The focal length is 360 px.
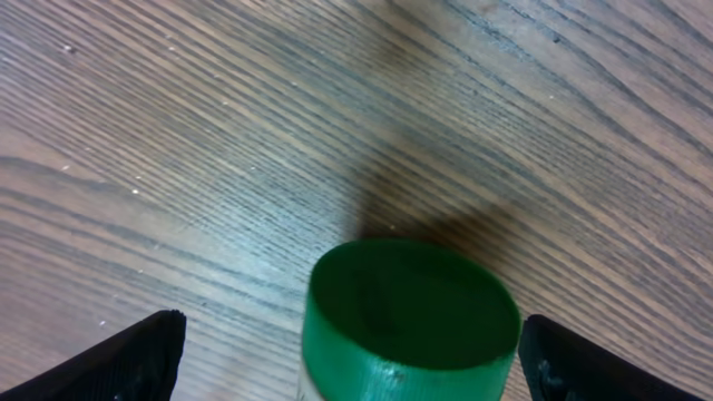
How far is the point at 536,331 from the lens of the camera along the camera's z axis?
0.087 m

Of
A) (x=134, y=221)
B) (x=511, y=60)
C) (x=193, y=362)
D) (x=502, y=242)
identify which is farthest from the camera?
(x=193, y=362)

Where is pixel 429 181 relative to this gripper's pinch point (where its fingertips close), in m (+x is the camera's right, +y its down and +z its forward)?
(0.029, -0.042, 0.042)

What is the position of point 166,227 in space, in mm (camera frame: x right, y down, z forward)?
(-84, 13, 161)

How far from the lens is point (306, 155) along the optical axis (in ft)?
0.458

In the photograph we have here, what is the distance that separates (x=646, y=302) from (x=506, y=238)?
0.202 ft

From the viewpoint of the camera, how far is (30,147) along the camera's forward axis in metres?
0.156

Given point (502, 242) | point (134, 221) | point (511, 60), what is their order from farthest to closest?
1. point (134, 221)
2. point (502, 242)
3. point (511, 60)

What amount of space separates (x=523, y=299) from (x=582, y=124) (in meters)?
0.072

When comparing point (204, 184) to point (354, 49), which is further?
point (204, 184)

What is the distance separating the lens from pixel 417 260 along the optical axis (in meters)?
0.127

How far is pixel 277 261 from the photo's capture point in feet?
0.521

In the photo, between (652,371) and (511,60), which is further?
(652,371)

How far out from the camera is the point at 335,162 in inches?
5.47

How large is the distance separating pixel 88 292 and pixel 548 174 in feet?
0.718

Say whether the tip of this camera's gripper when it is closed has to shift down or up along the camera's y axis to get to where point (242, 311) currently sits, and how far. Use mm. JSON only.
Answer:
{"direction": "down", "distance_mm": 19}

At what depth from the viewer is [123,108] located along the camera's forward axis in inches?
5.66

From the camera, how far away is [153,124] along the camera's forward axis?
14.4 cm

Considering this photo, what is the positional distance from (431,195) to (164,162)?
11.0 cm

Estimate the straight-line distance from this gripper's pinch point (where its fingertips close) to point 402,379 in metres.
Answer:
0.017

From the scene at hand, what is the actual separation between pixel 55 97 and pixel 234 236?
0.301 feet

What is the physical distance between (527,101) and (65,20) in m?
0.171

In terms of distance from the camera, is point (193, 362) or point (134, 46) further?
point (193, 362)

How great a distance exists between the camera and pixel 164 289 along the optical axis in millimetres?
174

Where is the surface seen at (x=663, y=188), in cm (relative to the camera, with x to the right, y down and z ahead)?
(10.9, -0.4, 12.6)

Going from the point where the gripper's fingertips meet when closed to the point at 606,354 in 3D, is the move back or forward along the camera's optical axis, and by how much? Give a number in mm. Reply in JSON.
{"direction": "back", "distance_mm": 25}

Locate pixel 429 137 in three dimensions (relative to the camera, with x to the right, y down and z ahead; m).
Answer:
(0.028, -0.022, 0.131)
